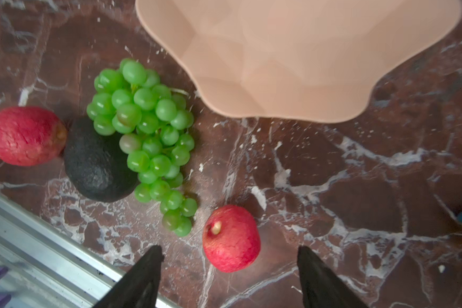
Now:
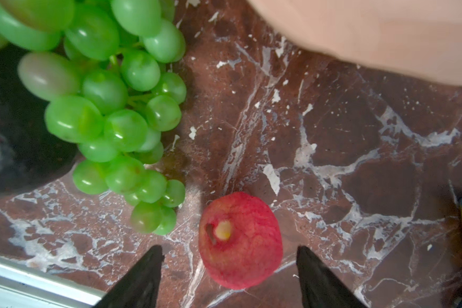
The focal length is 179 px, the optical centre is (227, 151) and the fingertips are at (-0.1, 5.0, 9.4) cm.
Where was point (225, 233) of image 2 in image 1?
[216, 228]
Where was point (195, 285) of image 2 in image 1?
[208, 287]
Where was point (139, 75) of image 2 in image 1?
[168, 138]
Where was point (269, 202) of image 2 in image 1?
[259, 216]
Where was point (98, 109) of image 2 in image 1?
[148, 156]
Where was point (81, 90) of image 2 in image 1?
[141, 147]
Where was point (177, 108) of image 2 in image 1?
[187, 152]
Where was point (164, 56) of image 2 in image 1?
[180, 126]
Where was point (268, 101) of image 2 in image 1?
[248, 143]
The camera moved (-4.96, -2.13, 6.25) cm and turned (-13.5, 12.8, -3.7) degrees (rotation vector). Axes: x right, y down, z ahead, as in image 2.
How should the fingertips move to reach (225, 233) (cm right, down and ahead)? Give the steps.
Match in image 1: (216, 228)
Lens distortion: small
Corrected for the turn = (216, 228) rotated by (13.5, -12.8, 3.7) degrees = (173, 182)
Parallax in x = 173 - 225 = -52 px
Pixels from centre = 173 - 227 = -54 px
Depth = (focal length * move right - pixels from centre * move ahead) / parallax = (179 * (-4.96) - (-54) * 6.25) / (-52) = (-887.84 - (-337.5)) / (-52) = -550.34 / (-52) = 10.6 cm
Right of the camera ≈ -0.1 cm
Down from the camera ≈ 4.6 cm
Offset = (right, down, depth) - fingertips = (-0.1, 4.6, 10.6) - (-0.1, 5.0, 9.4) = (0.0, -0.4, 1.2) cm
Between the fingers? maybe
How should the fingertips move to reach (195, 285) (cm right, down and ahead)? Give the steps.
Match in image 1: (208, 287)
Lens distortion: small
Corrected for the turn = (208, 287) rotated by (13.5, -12.8, 3.7) degrees = (164, 232)
Parallax in y = 232 - 285 = -53 px
Pixels from centre = 232 - 151 = 81 px
Depth = (focal length * move down - pixels from centre * move ahead) / parallax = (179 * (-2.13) - 81 * 6.25) / (-53) = (-381.27 - 506.25) / (-53) = -887.52 / (-53) = 16.7 cm
Right of the camera ≈ -2.9 cm
Down from the camera ≈ 11.7 cm
Offset = (right, down, depth) - fingertips = (-2.9, 11.7, 16.7) - (-0.1, 5.0, 9.4) = (-2.8, 6.7, 7.3) cm
Between the fingers? no
